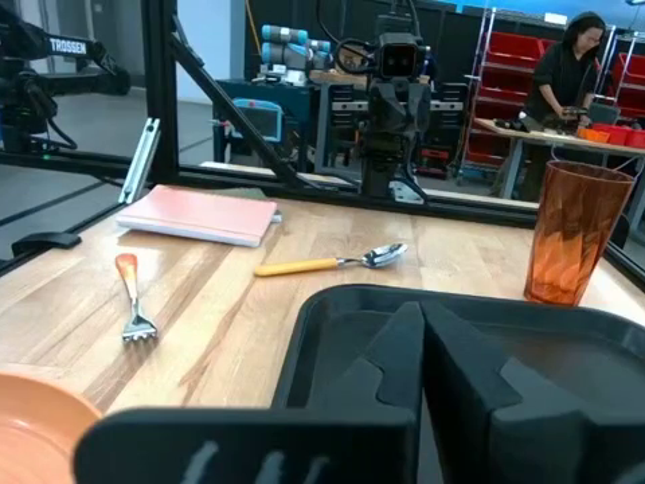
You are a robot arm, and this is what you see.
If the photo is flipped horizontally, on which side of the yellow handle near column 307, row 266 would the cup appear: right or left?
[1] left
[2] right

1

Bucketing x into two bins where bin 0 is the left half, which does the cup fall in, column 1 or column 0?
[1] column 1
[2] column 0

1

